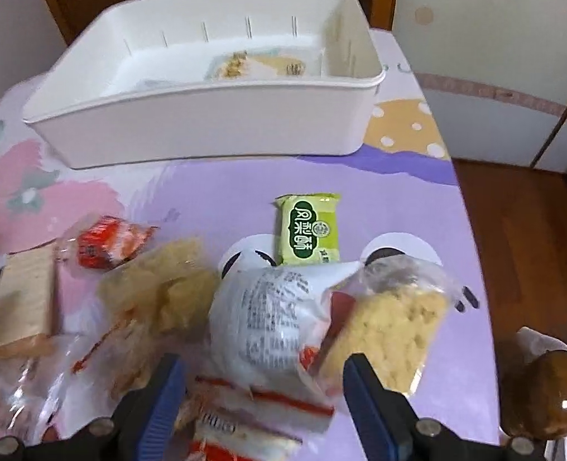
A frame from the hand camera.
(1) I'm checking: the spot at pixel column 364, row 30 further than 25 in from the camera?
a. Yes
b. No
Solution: b.
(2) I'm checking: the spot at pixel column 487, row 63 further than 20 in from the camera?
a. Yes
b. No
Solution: a.
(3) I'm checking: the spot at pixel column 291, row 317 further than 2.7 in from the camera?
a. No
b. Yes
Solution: b.
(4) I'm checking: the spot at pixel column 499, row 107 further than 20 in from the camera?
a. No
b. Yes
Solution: b.
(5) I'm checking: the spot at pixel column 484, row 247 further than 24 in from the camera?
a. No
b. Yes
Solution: b.
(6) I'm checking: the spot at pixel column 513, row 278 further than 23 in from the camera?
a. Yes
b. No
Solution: a.
